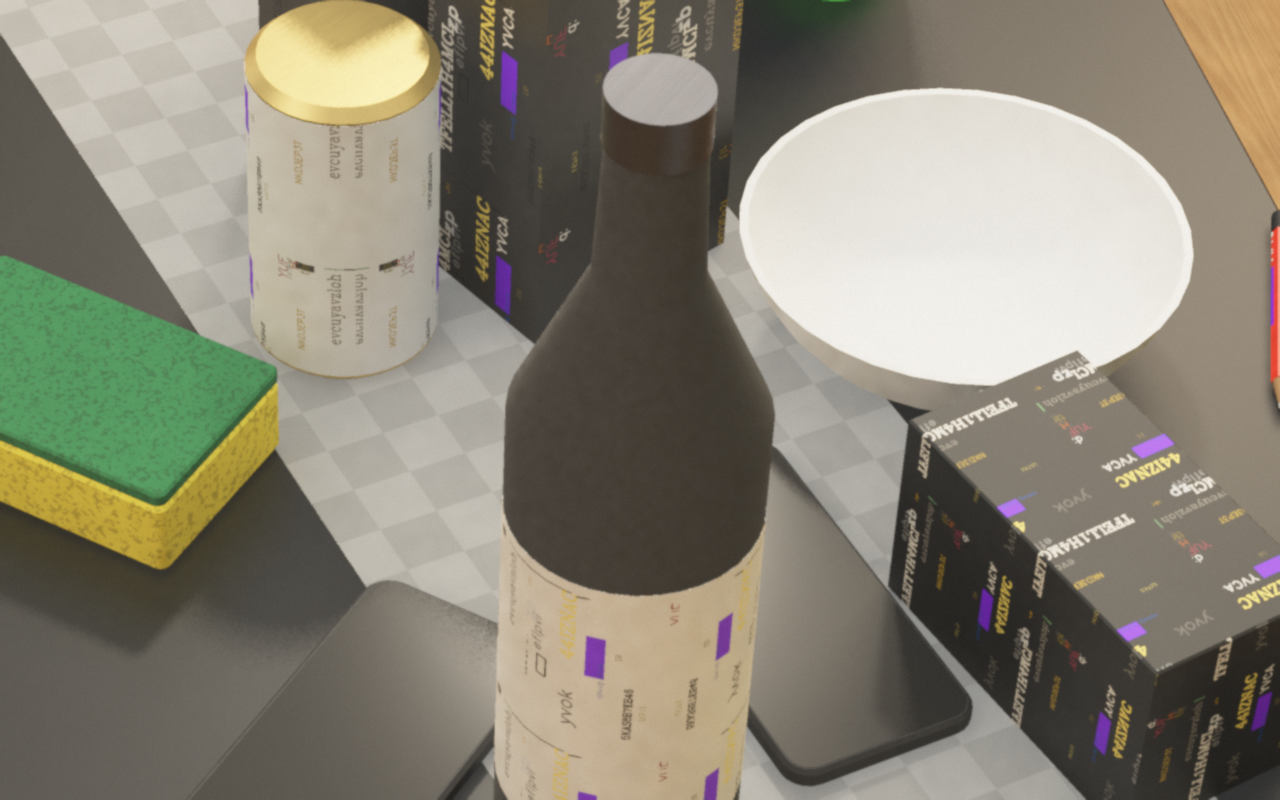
Guess how far the bottle at <634, 487> is from the lens. Answer in m. Just the number.
1.09

depth of the bowl at <961, 242>
Answer in m. Just the number.
1.46

Check: the surface at <327, 650> nearer than 0.6 m to camera? Reply YES or NO.
NO.

